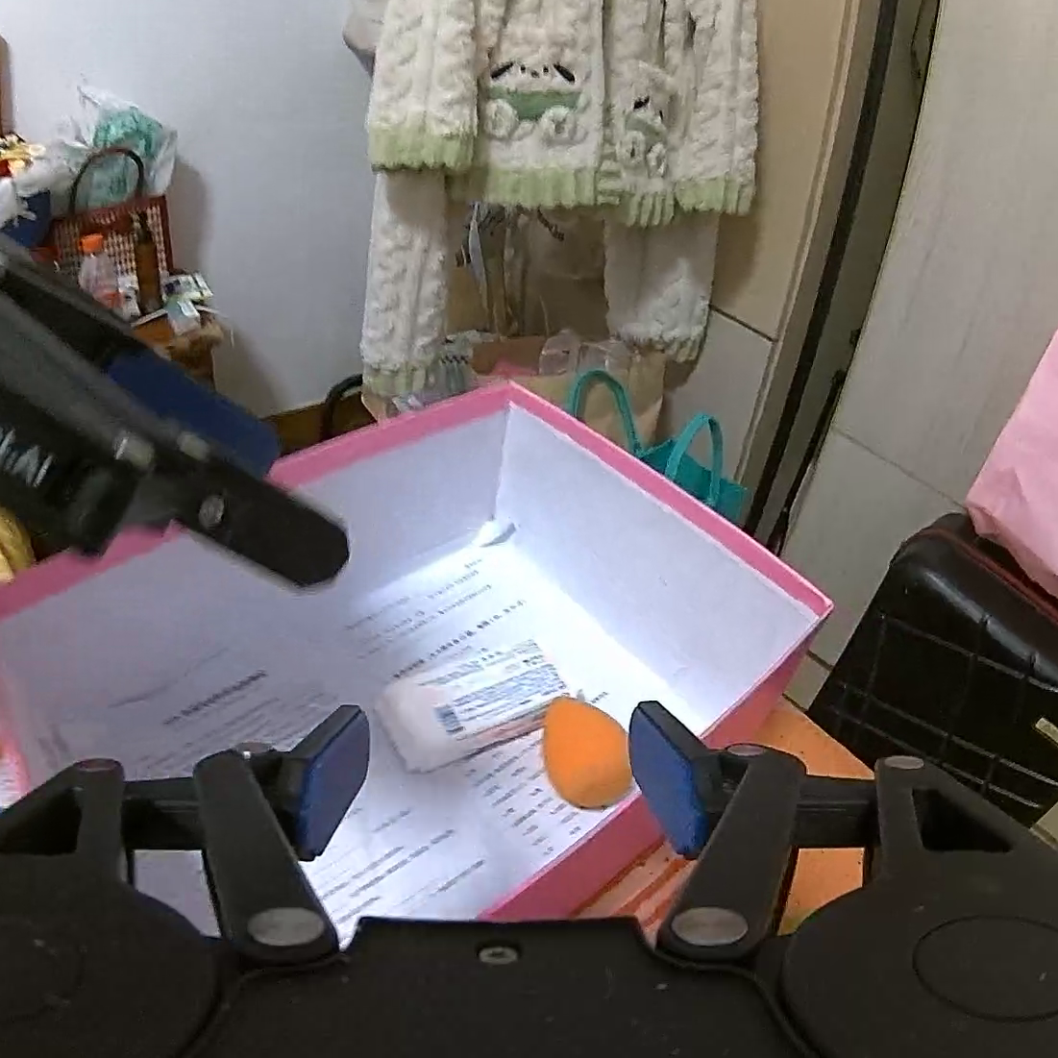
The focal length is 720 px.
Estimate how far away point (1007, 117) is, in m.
0.56
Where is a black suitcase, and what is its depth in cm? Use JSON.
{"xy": [969, 671], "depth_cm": 67.6}
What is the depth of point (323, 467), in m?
0.33
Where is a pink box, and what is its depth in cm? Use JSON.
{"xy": [494, 519], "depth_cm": 43.7}
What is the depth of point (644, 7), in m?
0.72
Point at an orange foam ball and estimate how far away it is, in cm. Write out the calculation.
Position in the image: (584, 740)
Edge pixels: (579, 699), (593, 808)
Apparent size = sqrt((593 - 579)**2 + (808 - 699)**2) = 110 px
Actual size ~ 5.1 cm
Depth = focal length * actual size / apparent size = 720 * 5.1 / 110 = 33.4 cm
